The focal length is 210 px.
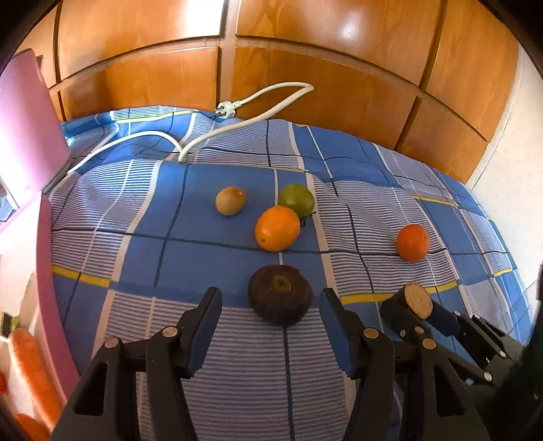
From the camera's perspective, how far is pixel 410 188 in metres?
0.28

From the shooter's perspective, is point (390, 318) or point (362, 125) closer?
point (390, 318)

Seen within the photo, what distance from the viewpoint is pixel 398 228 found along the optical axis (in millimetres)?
212

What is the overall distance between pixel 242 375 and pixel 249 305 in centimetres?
4.9

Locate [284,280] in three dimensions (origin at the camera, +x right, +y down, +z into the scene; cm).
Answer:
(1.0, 2.9, 13.2)

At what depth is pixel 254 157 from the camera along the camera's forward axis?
0.837 feet

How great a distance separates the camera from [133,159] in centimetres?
20.1

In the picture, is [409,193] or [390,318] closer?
[390,318]

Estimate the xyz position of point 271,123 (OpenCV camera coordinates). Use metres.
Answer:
(0.004, -0.180, 0.298)

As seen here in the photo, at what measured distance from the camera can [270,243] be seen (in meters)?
0.16

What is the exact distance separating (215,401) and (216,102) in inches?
15.75

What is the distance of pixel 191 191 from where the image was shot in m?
0.20

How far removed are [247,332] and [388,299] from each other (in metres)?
0.11

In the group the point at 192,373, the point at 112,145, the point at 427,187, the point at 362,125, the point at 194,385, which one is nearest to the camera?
the point at 192,373

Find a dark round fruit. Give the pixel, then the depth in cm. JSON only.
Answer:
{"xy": [280, 299], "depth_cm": 12.5}

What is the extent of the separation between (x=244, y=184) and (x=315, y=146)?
15.8cm

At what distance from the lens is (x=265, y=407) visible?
93 millimetres

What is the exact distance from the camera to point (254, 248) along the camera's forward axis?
0.17 meters
